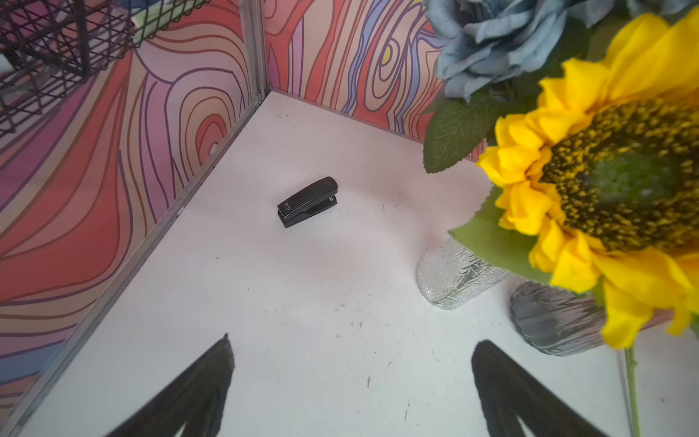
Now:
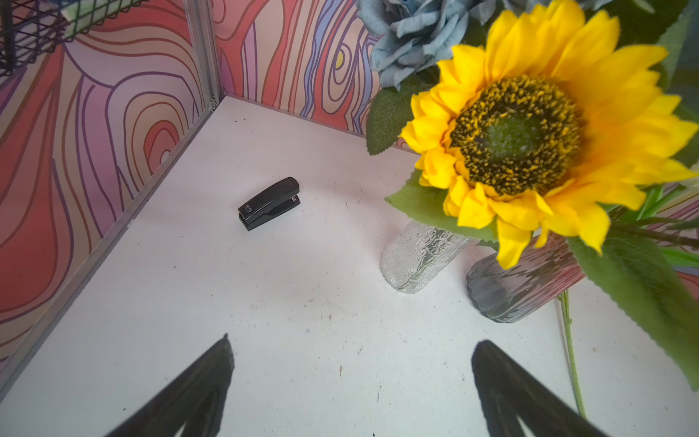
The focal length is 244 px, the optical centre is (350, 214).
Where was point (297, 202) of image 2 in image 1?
[334, 202]
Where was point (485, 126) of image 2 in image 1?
[593, 160]
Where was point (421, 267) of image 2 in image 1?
[462, 285]
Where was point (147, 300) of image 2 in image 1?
[192, 287]
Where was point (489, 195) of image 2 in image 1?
[593, 248]
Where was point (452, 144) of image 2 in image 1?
[543, 179]
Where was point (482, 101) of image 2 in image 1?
[592, 129]
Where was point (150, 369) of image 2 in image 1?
[190, 354]
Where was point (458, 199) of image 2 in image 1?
[553, 251]
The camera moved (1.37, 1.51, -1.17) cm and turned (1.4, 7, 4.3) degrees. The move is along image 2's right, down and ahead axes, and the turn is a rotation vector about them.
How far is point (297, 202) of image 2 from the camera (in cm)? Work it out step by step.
Match in image 1: (334, 202)
Lens distortion: small
Corrected for the turn = (334, 202) rotated by (-1.4, -7, -4.3) degrees = (303, 210)
Disparity in y = 210 − 202 = 8 px, too small to triangulate
Estimated depth ≈ 43.7 cm
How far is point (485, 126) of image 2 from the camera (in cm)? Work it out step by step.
Match in image 1: (593, 160)
Lens distortion: small
Corrected for the turn = (593, 160) rotated by (-1.4, -7, -4.3) degrees = (535, 156)
Disparity in x = 535 − 485 = 50 px
Pixels from centre = 535 − 350 = 185 px
Depth = (focal length × move right − pixels from centre × move ahead) ÷ disparity = (244 × 1.37 − 185 × (-1.17)) ÷ 50 = (334.28 − (-216.45)) ÷ 50 = 550.73 ÷ 50 = 11.0 cm
